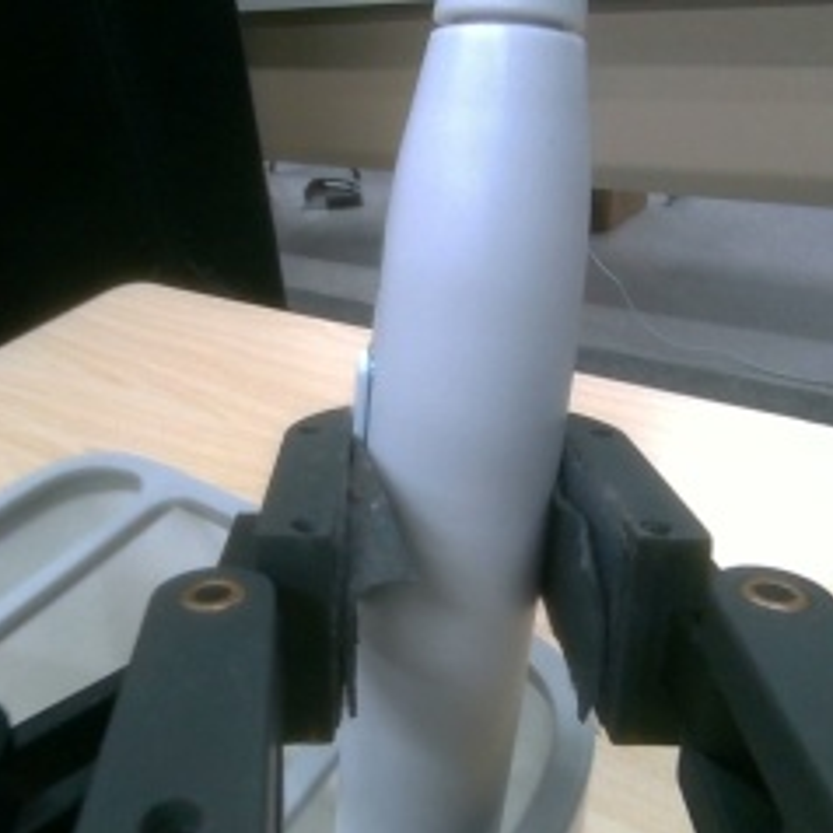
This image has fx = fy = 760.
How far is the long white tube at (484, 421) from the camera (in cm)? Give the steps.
Physical span ≈ 2.3 cm
Endpoints: (369, 410), (561, 429)
Apparent span = √((561 − 369)² + (429 − 410)²) = 193 px
Depth = focal length × physical span / apparent span = 760 × 2.3 / 193 = 9.1 cm
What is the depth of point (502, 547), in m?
0.091
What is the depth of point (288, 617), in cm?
7.3
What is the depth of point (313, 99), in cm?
172.8
